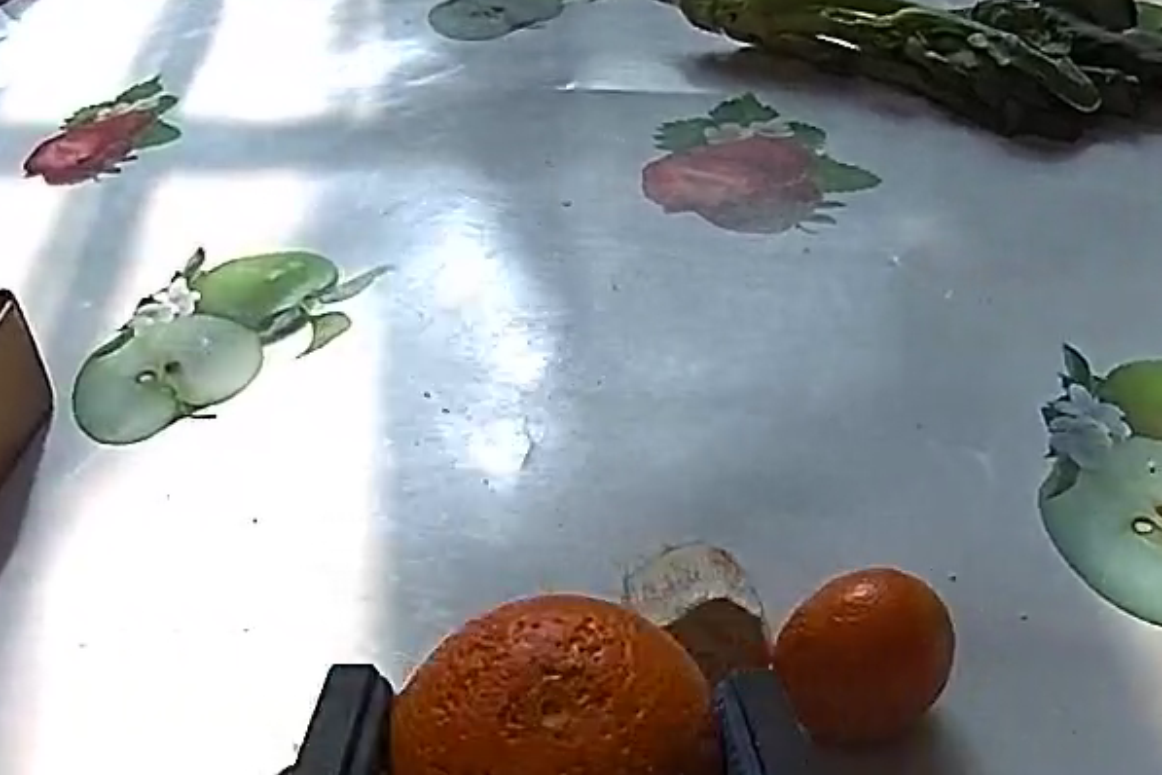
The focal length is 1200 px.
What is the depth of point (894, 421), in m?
0.278
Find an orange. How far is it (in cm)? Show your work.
Position in the image: (553, 752)
Edges: (390, 761), (719, 761)
Apparent size = 719 − 390 = 329 px
True size ≈ 3.1 cm
Distance = focal length × true size ÷ apparent size = 1200 × 3.1 ÷ 329 = 11.3 cm
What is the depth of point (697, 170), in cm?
37.8
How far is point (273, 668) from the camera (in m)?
0.245
